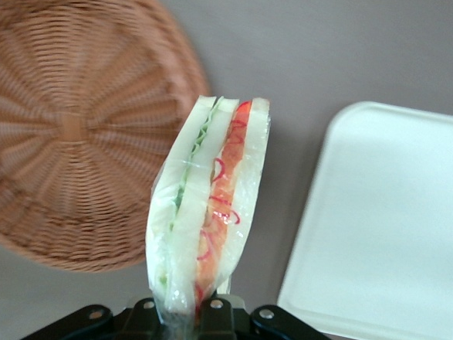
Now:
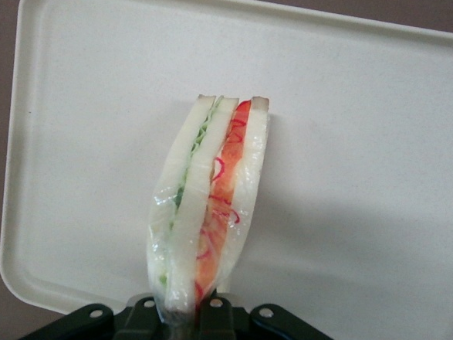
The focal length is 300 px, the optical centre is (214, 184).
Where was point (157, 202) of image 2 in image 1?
moved
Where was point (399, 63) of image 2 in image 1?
out of view
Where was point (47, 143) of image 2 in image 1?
[324, 218]
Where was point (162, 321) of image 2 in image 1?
on the gripper
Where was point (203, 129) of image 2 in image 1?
moved
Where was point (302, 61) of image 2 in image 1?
out of view
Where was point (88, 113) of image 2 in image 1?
[363, 197]
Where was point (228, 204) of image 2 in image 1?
moved
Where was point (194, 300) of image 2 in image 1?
moved
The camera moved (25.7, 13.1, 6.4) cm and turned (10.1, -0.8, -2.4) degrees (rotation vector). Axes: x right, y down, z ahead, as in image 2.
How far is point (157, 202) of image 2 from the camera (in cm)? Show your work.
Same point in image 1: it moved, so can't triangulate
Depth ≈ 14.3 cm
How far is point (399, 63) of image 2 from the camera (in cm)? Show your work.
Same point in image 1: out of view, so can't triangulate
Depth ≈ 20.0 cm
